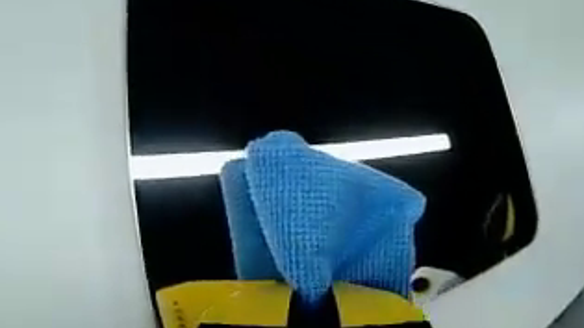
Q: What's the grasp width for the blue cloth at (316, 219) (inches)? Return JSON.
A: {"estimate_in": 1.7}
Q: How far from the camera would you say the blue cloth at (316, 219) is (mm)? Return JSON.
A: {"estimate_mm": 118}
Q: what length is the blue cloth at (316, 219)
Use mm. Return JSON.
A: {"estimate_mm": 69}
